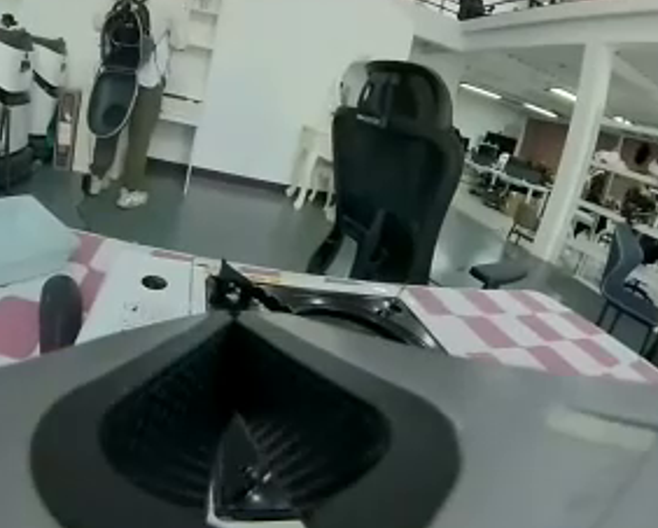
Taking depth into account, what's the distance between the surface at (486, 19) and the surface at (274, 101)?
about 3.52 metres
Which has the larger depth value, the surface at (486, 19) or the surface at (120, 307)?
the surface at (486, 19)
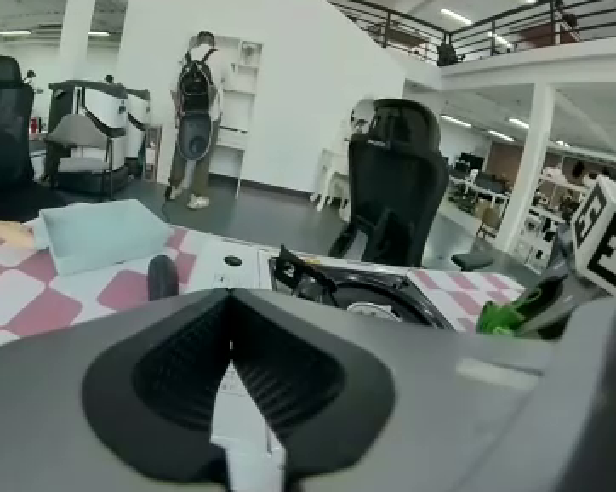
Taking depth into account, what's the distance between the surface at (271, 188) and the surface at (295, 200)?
about 0.35 metres
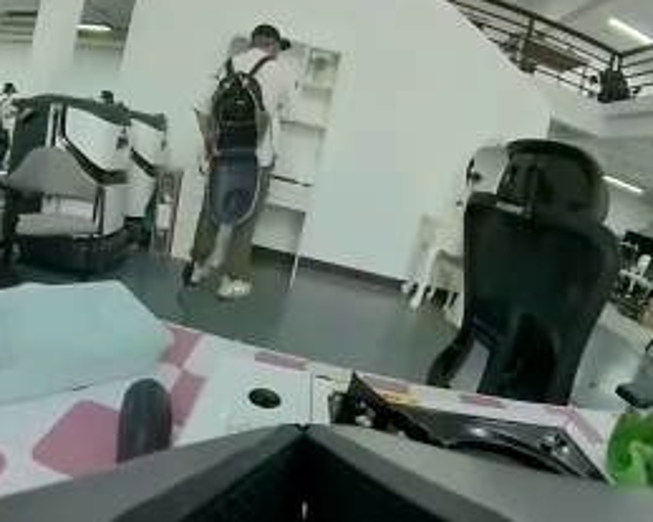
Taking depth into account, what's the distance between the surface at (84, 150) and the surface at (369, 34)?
about 2.34 metres
